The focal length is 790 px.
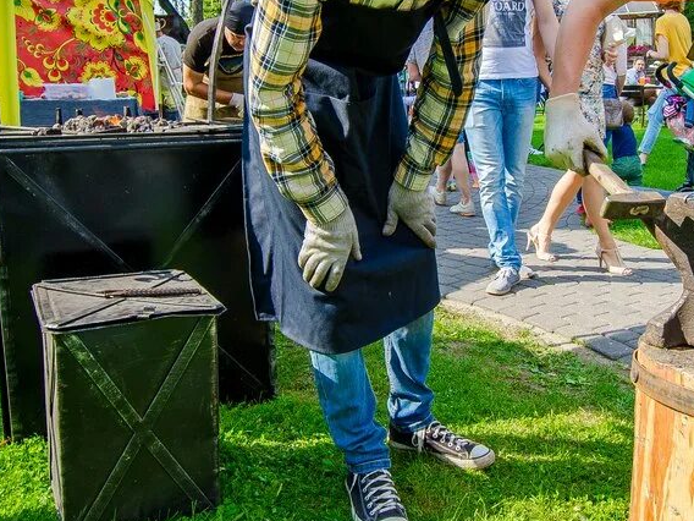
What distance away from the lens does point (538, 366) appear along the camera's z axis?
3816 mm

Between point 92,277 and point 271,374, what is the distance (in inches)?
35.8

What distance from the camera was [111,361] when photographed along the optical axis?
7.69ft

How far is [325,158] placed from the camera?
2219 millimetres

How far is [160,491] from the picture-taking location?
2542mm

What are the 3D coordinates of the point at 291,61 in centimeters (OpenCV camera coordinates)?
(-14, -52, 207)

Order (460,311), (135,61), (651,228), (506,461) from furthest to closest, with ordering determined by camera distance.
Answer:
(135,61), (460,311), (506,461), (651,228)

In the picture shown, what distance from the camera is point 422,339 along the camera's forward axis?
2.75 m

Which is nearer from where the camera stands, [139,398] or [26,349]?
[139,398]

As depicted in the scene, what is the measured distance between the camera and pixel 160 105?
35.8ft

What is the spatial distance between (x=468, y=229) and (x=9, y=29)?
14.8 feet

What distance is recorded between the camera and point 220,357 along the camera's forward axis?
3332 millimetres

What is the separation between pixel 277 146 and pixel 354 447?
104cm

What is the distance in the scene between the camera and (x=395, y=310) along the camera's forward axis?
2471 mm

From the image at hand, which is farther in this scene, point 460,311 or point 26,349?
point 460,311

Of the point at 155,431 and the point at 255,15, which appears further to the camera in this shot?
the point at 155,431

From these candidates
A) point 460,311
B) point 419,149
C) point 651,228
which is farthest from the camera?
point 460,311

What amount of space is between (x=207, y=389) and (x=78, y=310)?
1.46 ft

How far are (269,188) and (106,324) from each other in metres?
0.59

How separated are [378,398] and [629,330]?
1.51 metres

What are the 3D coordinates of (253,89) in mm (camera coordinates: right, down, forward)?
(-247, -461, 2137)

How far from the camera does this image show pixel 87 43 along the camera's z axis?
10.0m

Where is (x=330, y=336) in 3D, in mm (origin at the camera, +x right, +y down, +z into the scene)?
(-42, 219, 2366)
